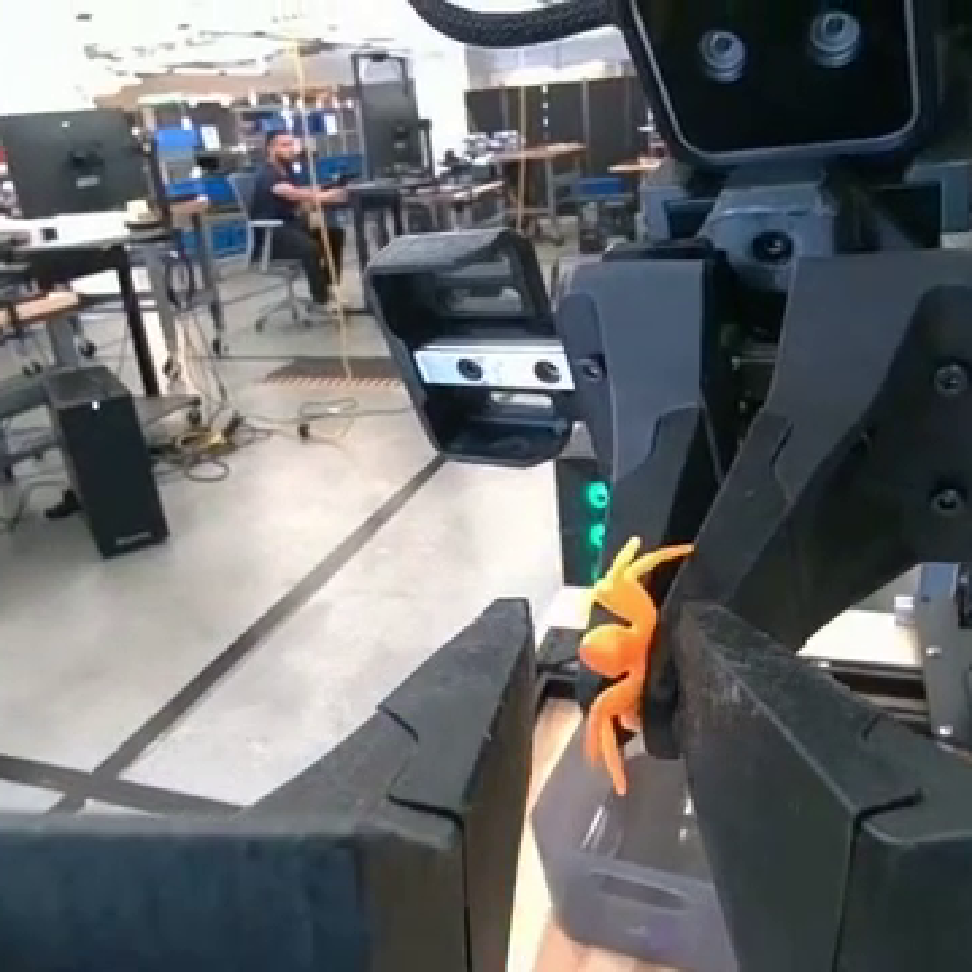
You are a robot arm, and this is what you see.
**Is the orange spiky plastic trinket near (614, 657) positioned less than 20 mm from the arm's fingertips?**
yep

